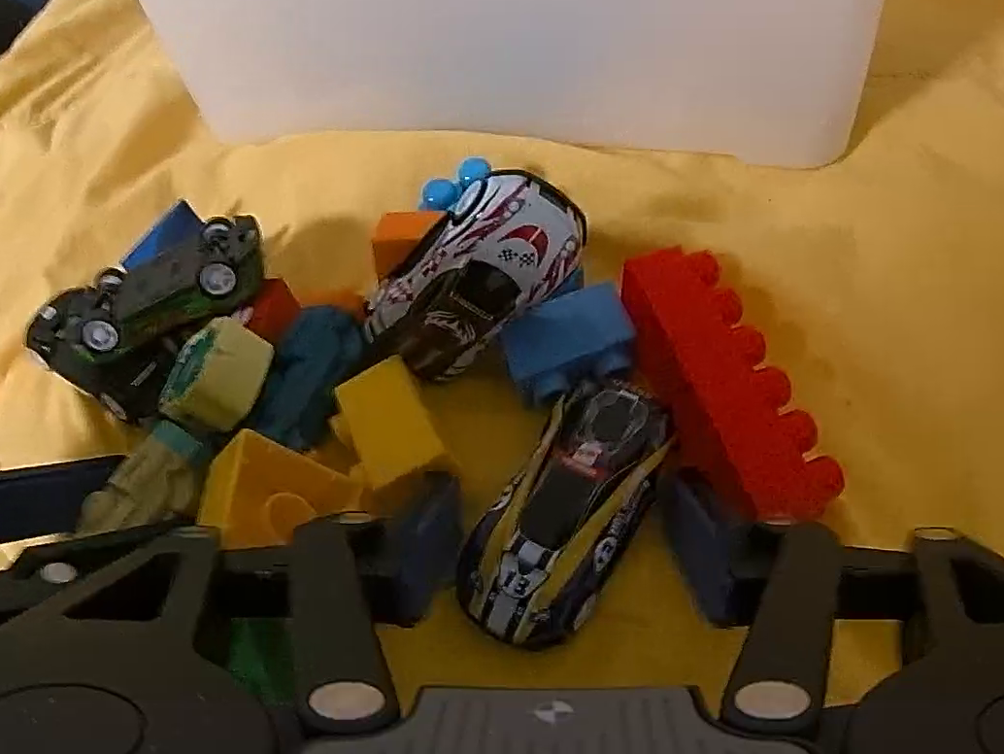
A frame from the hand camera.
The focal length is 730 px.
width (the blue-and-yellow race car at 568,512):
3 centimetres
camera-to-blue-and-yellow race car at 568,512 distance:
14 centimetres
